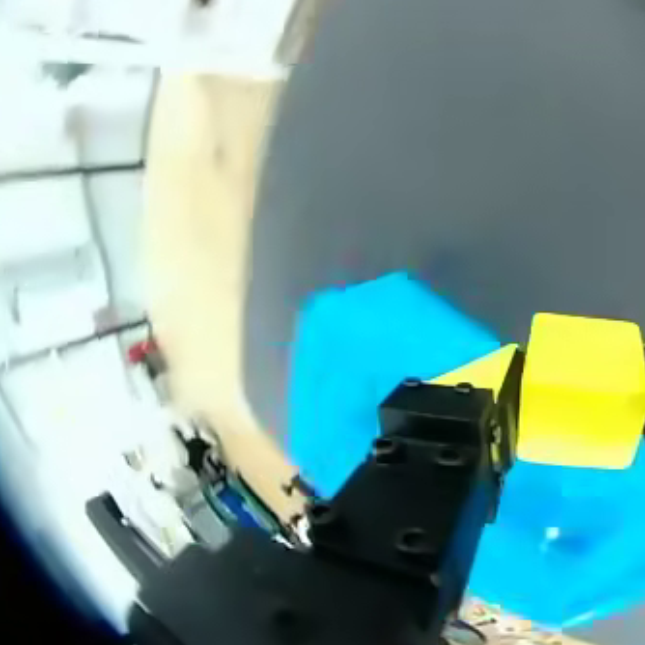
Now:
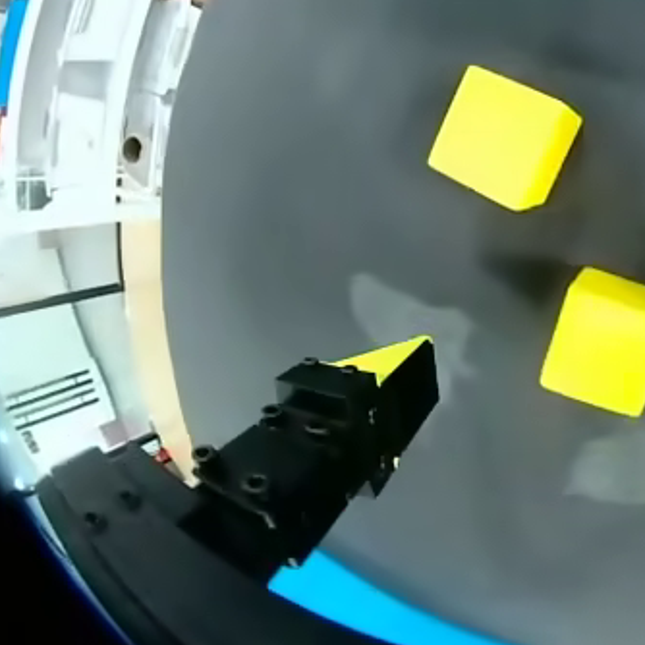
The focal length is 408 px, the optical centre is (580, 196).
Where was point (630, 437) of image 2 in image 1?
out of view
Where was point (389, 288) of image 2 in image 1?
out of view
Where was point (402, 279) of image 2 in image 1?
out of view
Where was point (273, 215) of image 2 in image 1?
out of view
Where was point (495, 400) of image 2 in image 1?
out of view
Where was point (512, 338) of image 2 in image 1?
out of view
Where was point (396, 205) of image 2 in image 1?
out of view
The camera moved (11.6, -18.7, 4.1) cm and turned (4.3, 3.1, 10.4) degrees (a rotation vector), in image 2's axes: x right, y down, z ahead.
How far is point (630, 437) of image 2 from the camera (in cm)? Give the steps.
Same point in image 1: out of view, so can't triangulate
Depth by eye ~ 13.1 cm
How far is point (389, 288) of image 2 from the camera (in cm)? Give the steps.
Same point in image 1: out of view, so can't triangulate
Depth by eye ~ 14.4 cm
